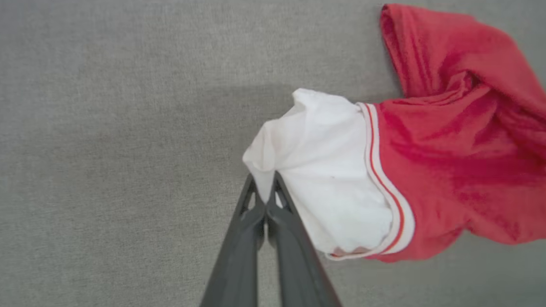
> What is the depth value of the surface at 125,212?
18.5 centimeters.
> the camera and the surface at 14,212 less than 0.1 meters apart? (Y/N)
N.
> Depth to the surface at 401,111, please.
18.7 centimeters.
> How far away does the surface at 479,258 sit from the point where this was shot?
24.6 centimeters.
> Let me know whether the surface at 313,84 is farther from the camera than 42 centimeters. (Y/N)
N.
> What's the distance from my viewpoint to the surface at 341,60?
21.4 centimeters.
